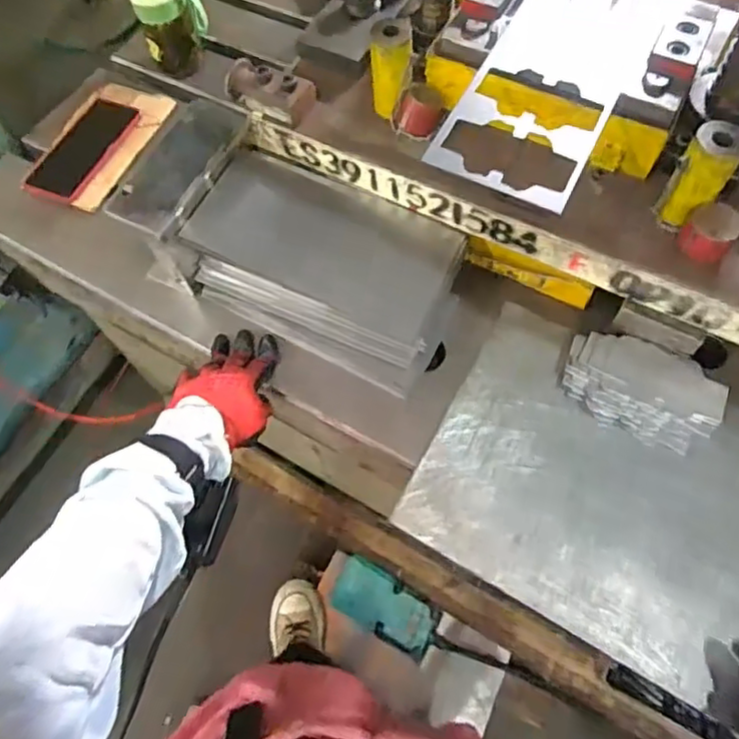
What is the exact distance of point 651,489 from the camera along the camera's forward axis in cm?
60.4

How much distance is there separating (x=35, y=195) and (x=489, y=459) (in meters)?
0.62

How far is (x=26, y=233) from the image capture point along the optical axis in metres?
0.73

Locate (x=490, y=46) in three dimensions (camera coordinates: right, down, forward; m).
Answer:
(0.114, -0.303, 0.538)

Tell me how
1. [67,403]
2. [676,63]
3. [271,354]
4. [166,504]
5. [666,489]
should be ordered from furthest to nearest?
[67,403], [271,354], [666,489], [676,63], [166,504]

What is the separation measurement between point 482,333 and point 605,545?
0.23 metres

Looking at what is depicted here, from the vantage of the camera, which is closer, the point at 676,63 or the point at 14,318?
the point at 676,63

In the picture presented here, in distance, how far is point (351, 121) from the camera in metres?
0.62

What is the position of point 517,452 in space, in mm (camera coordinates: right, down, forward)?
(144, 74, 625)

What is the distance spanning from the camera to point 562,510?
0.61 m

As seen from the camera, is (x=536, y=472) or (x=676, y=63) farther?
(x=536, y=472)

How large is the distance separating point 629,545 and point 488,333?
23.3 centimetres

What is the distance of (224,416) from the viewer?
540 millimetres

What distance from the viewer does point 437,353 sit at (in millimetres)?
658

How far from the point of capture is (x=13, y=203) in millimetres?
777

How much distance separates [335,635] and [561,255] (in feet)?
3.66

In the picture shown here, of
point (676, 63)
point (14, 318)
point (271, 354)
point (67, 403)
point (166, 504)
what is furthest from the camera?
point (67, 403)

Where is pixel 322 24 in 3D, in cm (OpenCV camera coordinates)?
(-5.3, -39.7, 65.7)

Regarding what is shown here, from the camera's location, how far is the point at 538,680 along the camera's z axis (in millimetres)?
1370

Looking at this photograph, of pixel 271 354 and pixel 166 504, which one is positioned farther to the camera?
pixel 271 354

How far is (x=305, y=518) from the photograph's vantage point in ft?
4.55

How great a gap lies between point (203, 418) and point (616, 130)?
44.7cm

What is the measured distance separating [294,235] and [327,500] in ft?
2.77
